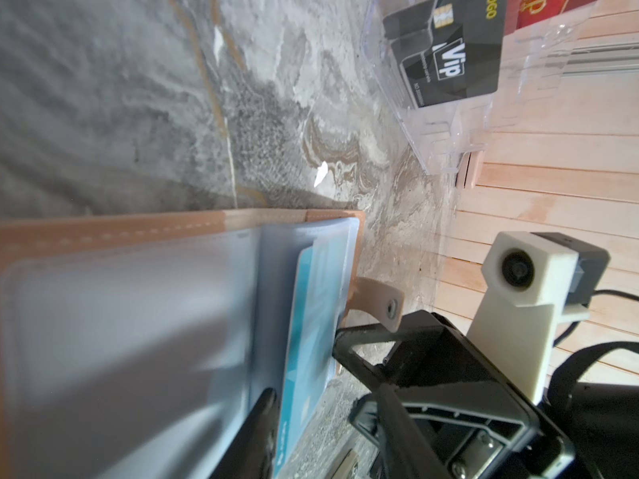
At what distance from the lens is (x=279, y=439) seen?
0.328ft

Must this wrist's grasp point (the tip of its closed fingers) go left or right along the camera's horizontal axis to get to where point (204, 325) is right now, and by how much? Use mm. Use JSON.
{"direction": "left", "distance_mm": 38}

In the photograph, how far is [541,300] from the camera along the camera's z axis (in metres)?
0.122

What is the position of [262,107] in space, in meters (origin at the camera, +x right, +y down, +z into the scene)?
(-0.018, -0.040, 0.088)

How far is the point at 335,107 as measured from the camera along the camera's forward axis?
122 mm

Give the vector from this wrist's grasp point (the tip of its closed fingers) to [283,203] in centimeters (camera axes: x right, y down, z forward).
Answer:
(-1.7, -6.5, 1.2)

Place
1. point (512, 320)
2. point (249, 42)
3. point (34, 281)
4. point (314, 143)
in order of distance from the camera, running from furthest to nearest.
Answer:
point (512, 320) → point (314, 143) → point (249, 42) → point (34, 281)

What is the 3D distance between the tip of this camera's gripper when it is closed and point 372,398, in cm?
3.9

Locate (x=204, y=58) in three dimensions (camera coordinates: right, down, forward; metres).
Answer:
(-0.029, -0.043, 0.070)

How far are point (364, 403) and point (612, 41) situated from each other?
31.62 inches

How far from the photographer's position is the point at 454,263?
69.7 centimetres

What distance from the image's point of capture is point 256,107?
86 millimetres

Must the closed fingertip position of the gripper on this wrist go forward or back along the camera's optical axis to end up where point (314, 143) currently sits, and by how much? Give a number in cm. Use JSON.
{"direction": "forward", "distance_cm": 2.0}

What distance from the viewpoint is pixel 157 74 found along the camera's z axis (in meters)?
0.062

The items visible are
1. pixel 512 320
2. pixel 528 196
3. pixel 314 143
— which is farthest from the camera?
pixel 528 196

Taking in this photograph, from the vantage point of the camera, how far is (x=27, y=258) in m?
0.050

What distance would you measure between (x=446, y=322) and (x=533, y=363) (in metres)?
0.058

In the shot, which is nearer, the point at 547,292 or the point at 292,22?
the point at 292,22

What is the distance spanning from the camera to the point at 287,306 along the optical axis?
0.313 feet

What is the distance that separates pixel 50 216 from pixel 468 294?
2.554ft

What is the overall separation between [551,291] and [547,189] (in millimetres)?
643

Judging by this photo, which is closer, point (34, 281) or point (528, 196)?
point (34, 281)

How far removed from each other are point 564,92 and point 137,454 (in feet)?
2.810

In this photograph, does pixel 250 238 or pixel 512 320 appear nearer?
pixel 250 238

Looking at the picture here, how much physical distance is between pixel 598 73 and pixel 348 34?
29.81 inches

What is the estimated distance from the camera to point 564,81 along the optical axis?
0.581 metres

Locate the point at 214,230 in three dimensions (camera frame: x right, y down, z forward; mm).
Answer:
(-31, -2, 81)
